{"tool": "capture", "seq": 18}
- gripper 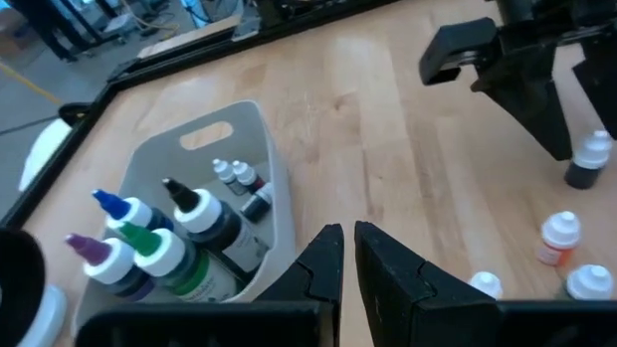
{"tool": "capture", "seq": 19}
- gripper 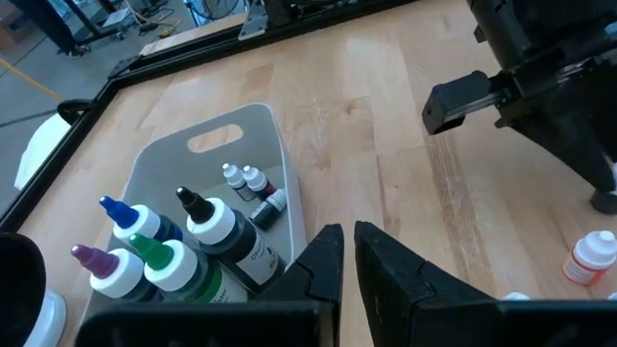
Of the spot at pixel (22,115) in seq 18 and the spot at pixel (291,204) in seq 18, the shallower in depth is the spot at pixel (291,204) in seq 18.
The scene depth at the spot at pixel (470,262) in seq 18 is 0.228 metres.
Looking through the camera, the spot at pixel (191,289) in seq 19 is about 0.195 metres away.
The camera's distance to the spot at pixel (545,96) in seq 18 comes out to 0.204 metres.
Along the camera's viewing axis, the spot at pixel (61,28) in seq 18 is 3.679 metres out.
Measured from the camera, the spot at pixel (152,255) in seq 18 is 0.199 metres away.
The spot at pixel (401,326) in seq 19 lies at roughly 0.065 metres from the camera.
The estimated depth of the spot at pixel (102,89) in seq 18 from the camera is 0.661 metres.
